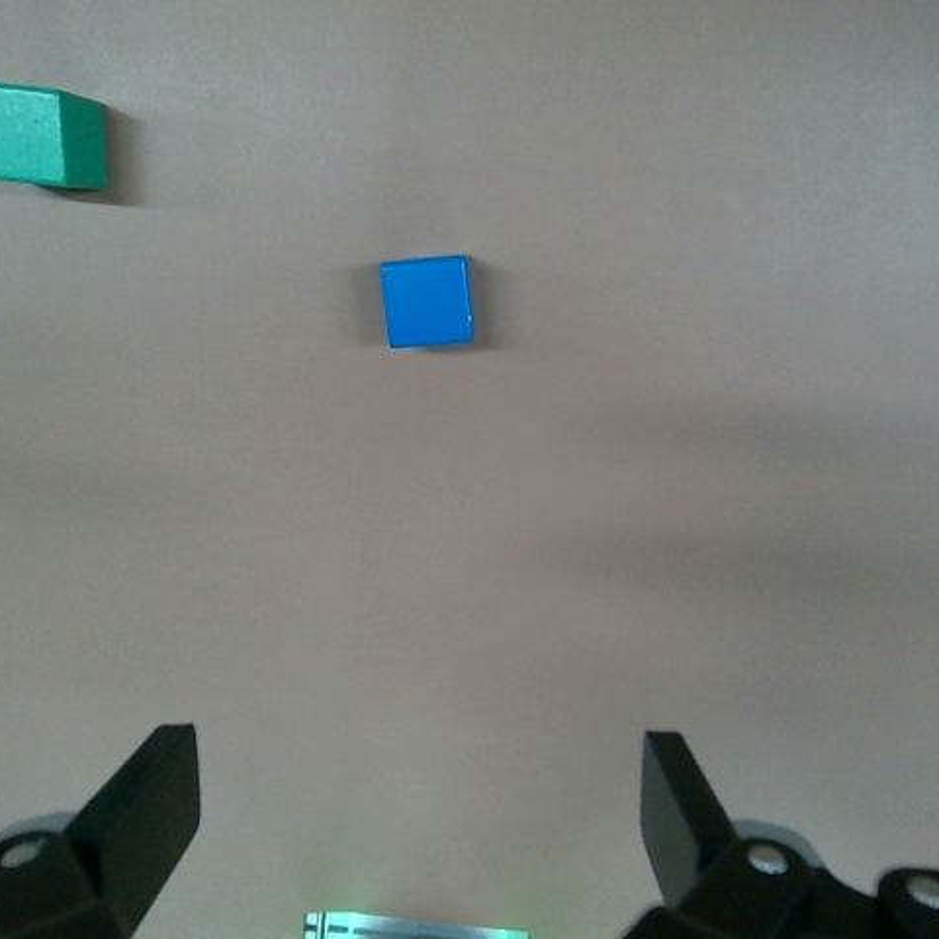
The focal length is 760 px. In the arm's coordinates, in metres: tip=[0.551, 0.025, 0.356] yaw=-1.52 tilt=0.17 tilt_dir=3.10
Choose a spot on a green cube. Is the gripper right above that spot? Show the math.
Green cube: at (38, 132)
Going straight down, the gripper lands at: (464, 411)
Gap right in the picture ≈ -0.228 m
Gap up in the picture ≈ 0.170 m
Picture right, in the arm's axes = (cos(yaw), sin(yaw)) = (cos(-1.52), sin(-1.52)) = (0.051, -0.999)
Picture up, in the arm's axes = (-sin(yaw), cos(yaw)) = (0.999, 0.051)
Move = gap right · picture right + gap up · picture up = -0.228 · (0.051, -0.999) + 0.170 · (0.999, 0.051) = (0.158, 0.236) m
Goal = tip + move = (0.551, 0.025) + (0.158, 0.236) = (0.709, 0.261) m
Distance to move = √(0.158² + 0.236²) = 0.284 m
Lined up (within 0.02 m)? 0.284 ≥ 0.02, so no
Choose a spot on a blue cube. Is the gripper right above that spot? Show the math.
Blue cube: at (429, 302)
Going straight down, the gripper lands at: (464, 411)
Gap right in the picture ≈ -0.018 m
Gap up in the picture ≈ 0.074 m
Picture right, in the arm's axes = (cos(yaw), sin(yaw)) = (cos(-1.52), sin(-1.52)) = (0.051, -0.999)
Picture up, in the arm's axes = (-sin(yaw), cos(yaw)) = (0.999, 0.051)
Move = gap right · picture right + gap up · picture up = -0.018 · (0.051, -0.999) + 0.074 · (0.999, 0.051) = (0.073, 0.022) m
Goal = tip + move = (0.551, 0.025) + (0.073, 0.022) = (0.624, 0.047) m
Distance to move = √(0.073² + 0.022²) = 0.076 m
Lined up (within 0.02 m)? 0.076 ≥ 0.02, so no
